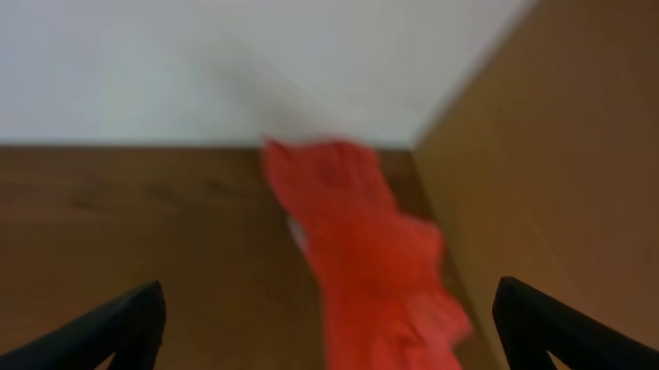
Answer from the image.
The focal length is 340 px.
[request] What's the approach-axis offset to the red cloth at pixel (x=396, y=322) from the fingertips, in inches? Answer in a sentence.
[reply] Counting only the direction the gripper points, the red cloth at pixel (x=396, y=322) is ahead of the jaw tips by 11.1 inches.
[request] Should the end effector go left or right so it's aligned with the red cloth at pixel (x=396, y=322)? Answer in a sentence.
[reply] Horizontally, the red cloth at pixel (x=396, y=322) is offset from the gripper to the right.
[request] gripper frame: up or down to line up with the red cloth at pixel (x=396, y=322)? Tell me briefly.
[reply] Move down.
